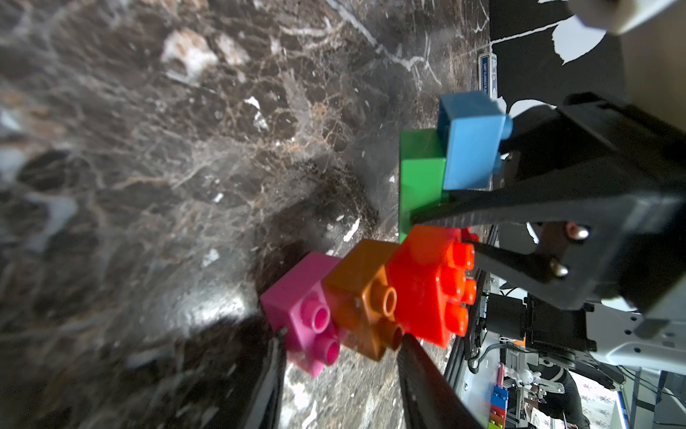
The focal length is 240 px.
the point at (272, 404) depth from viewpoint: 0.08 m
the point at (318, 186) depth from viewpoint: 0.12 m
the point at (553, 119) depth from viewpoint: 0.12 m
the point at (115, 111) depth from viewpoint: 0.06 m
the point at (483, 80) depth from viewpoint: 0.41 m
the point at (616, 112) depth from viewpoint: 0.11 m
